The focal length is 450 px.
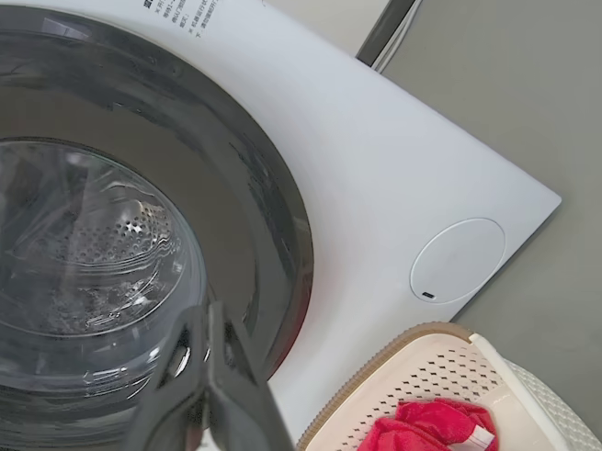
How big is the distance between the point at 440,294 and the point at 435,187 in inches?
5.76

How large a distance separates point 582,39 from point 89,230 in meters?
0.602

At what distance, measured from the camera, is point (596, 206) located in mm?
522

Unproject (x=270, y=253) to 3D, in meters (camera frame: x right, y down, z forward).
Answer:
(-0.027, 0.026, 0.405)

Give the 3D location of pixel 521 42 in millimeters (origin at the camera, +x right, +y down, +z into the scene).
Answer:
(285, -240, 659)

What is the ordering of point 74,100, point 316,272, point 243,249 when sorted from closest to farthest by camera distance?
point 74,100 < point 243,249 < point 316,272

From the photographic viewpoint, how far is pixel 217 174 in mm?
351

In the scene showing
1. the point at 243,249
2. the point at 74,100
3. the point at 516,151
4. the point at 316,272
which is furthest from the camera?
the point at 516,151

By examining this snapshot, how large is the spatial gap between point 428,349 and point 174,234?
27.8 cm

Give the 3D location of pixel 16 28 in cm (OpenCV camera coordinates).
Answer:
(-18.1, -12.9, 25.9)

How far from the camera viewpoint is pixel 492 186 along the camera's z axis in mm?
495

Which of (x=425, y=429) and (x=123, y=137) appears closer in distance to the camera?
(x=123, y=137)

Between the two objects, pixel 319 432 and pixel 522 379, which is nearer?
pixel 522 379

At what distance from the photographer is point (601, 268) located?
0.499m

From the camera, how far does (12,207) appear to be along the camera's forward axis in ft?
1.239

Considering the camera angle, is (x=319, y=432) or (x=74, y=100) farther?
(x=319, y=432)

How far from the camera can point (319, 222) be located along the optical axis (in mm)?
454

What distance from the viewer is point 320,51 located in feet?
1.214

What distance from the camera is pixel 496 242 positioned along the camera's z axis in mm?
541

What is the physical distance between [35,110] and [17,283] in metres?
0.227

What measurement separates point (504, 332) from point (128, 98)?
47.7cm

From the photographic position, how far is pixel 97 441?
1.563 feet

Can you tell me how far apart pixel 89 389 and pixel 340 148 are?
0.386 meters
